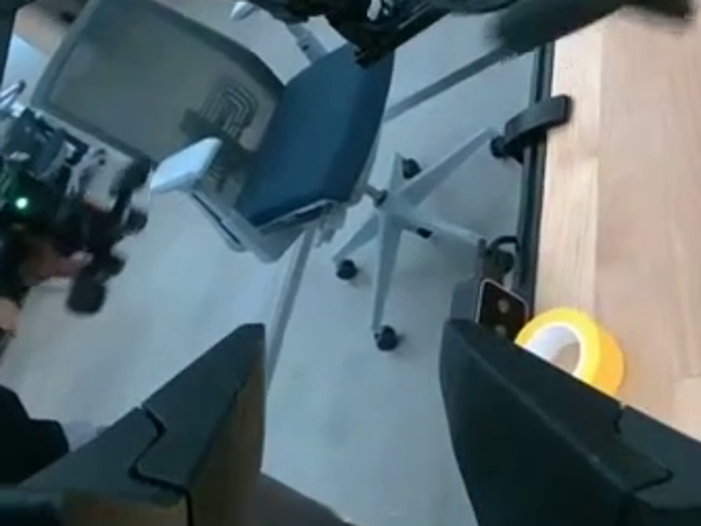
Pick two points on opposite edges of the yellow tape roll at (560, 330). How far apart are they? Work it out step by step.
True size: about 5.6 cm
Edge pixels: (534, 319), (623, 369)
Apparent size = sqrt((623 - 534)^2 + (369 - 319)^2) = 102 px
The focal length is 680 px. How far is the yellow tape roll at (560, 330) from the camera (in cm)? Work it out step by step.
Distance = focal length * true size / apparent size = 680 * 5.6 / 102 = 37.3 cm
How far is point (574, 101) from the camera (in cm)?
52.3
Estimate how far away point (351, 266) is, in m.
2.169
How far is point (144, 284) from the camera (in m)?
3.746
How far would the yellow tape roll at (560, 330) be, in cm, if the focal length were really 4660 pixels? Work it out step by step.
Distance = focal length * true size / apparent size = 4660 * 5.6 / 102 = 255.8 cm
